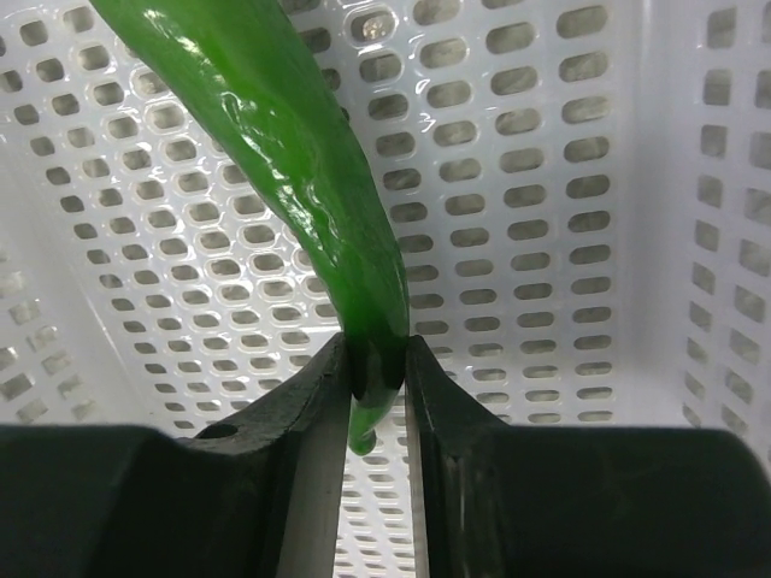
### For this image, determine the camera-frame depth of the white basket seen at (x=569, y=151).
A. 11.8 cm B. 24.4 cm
A.

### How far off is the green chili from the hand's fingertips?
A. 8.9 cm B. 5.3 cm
A.

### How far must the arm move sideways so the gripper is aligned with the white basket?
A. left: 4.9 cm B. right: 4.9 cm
B.

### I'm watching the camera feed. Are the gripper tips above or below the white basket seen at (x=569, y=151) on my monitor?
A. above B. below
B.

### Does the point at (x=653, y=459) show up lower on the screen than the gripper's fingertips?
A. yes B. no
A.

